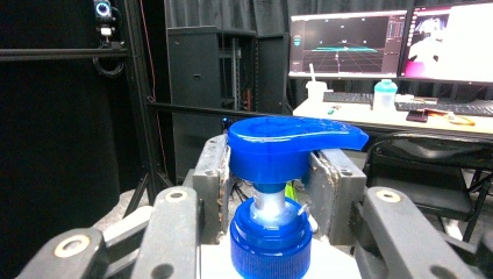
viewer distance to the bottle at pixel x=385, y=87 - 106.9 cm
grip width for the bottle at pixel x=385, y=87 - 7.8 cm
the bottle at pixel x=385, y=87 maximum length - 13.0 cm
